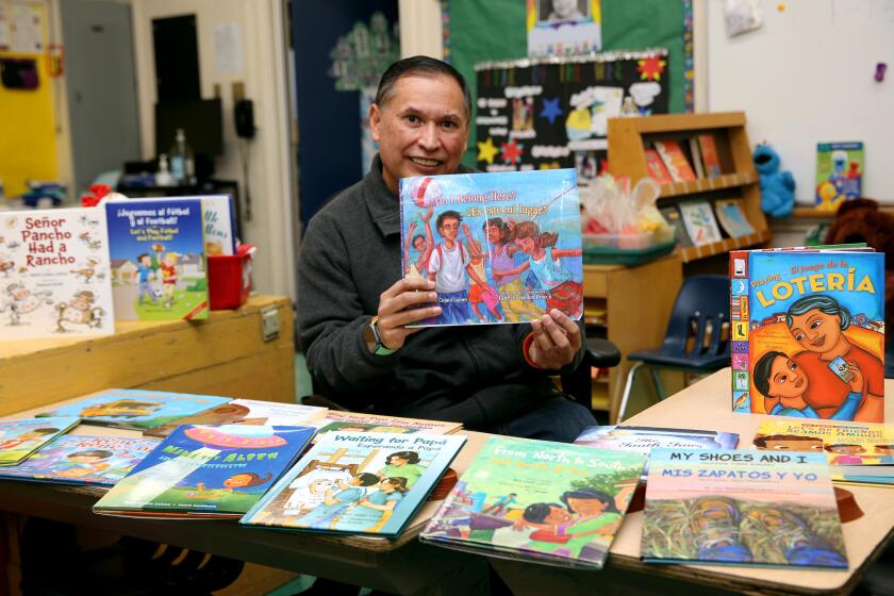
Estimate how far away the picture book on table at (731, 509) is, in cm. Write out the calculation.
Endpoints: (643, 509), (840, 516)
Physical size ≈ 25.8 cm
Apparent size = √((840 − 643)² + (516 − 509)²) = 197 px
Focal length ≈ 970 px
Depth = focal length × physical size / apparent size = 970 × 25.8 / 197 = 127.0 cm
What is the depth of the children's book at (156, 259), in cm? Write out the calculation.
Endpoints: (156, 199), (156, 320)
Physical size ≈ 31.7 cm
Apparent size = 320 − 199 = 121 px
Depth = focal length × physical size / apparent size = 970 × 31.7 / 121 = 254.1 cm
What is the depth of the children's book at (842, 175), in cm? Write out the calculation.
Endpoints: (833, 141), (833, 211)
Physical size ≈ 31.2 cm
Apparent size = 211 − 141 = 70 px
Depth = focal length × physical size / apparent size = 970 × 31.2 / 70 = 432.3 cm
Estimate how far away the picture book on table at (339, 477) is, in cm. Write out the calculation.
Endpoints: (239, 523), (465, 436)
Physical size ≈ 36.4 cm
Apparent size = √((465 − 239)² + (523 − 436)²) = 242 px
Depth = focal length × physical size / apparent size = 970 × 36.4 / 242 = 145.9 cm
